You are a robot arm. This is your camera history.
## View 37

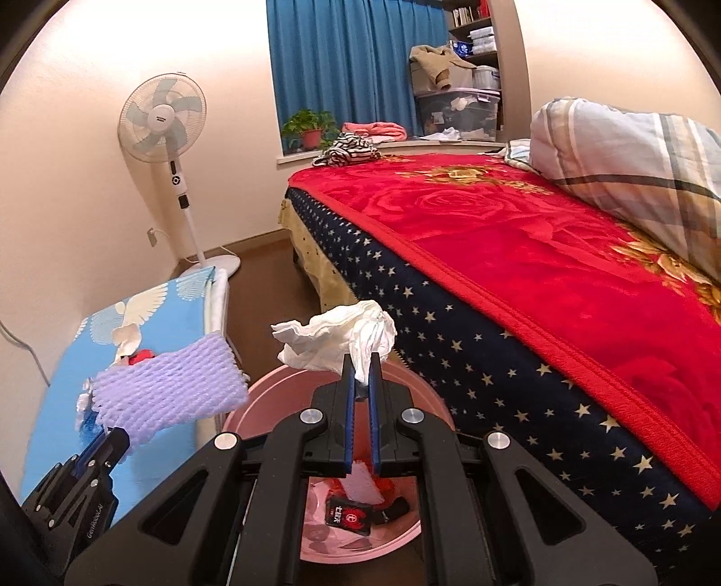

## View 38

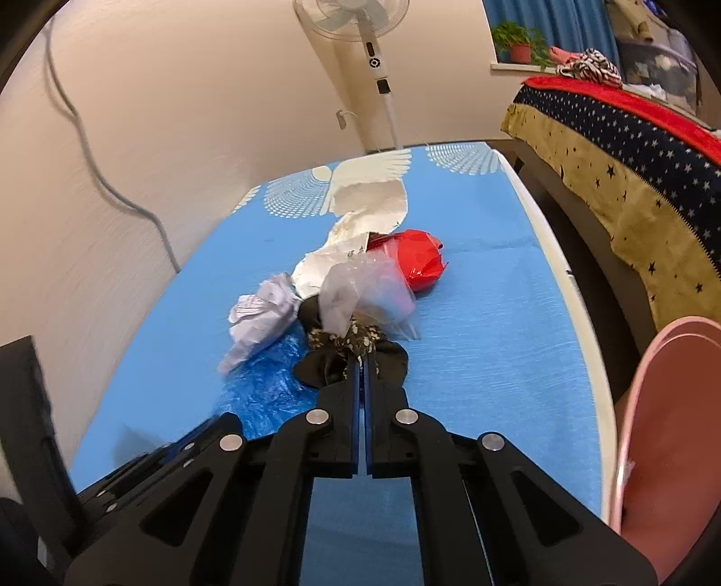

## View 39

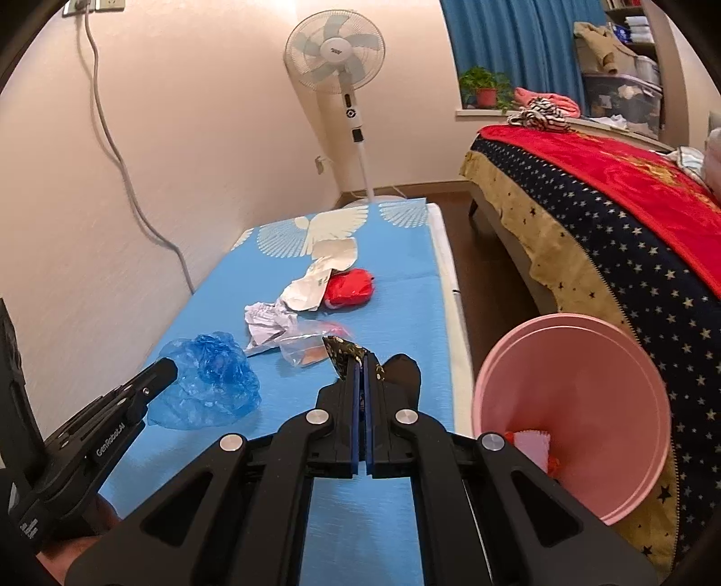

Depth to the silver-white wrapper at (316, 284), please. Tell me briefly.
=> 37.7 cm from the camera.
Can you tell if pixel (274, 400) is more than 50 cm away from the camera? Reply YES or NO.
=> NO
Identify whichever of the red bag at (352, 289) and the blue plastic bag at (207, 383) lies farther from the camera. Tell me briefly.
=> The red bag.
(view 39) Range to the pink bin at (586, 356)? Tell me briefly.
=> Approximately 26.4 cm.
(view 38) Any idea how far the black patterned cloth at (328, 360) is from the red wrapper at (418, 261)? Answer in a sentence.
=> My estimate is 10.5 cm.
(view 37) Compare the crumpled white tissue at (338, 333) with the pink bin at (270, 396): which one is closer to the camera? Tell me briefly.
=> the crumpled white tissue
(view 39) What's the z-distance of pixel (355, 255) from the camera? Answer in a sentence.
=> It's roughly 40.4 cm from the lens.
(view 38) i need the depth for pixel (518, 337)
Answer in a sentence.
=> It's roughly 15.3 cm from the lens.
